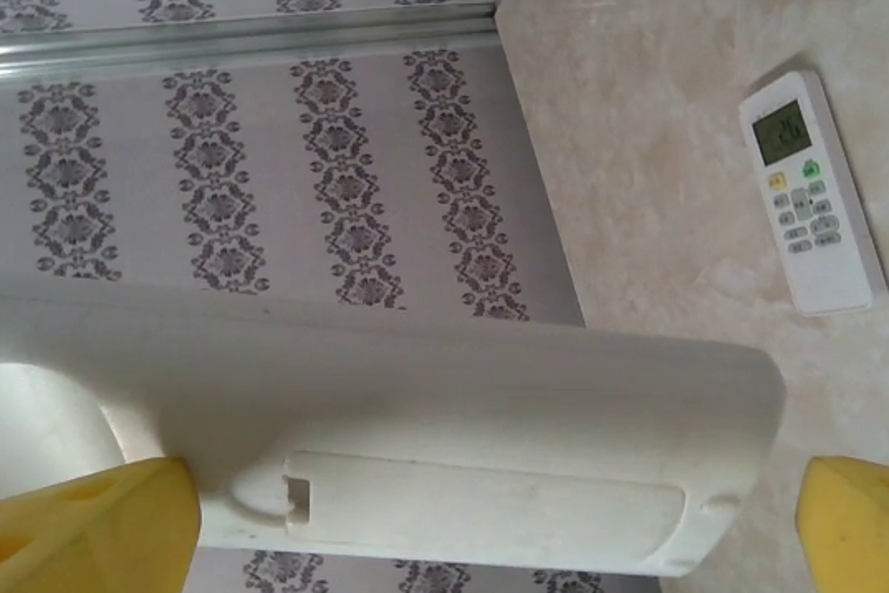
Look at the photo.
Question: Considering only the shorter remote at pixel x=812, y=188 and the remote control at pixel x=462, y=403, is the remote control at pixel x=462, y=403 in the foreground or the background?
Answer: The foreground.

Question: To bring the shorter remote at pixel x=812, y=188 toward the remote control at pixel x=462, y=403, should the gripper drag it leftward in the image?
Answer: Yes.

Question: Gripper's leading side when heading for the shorter remote at pixel x=812, y=188, camera view: right or left?
Answer: Right.

Question: With equal real widths, which would appear narrower in the image: the shorter remote at pixel x=812, y=188 or the remote control at pixel x=462, y=403?
Answer: The shorter remote.

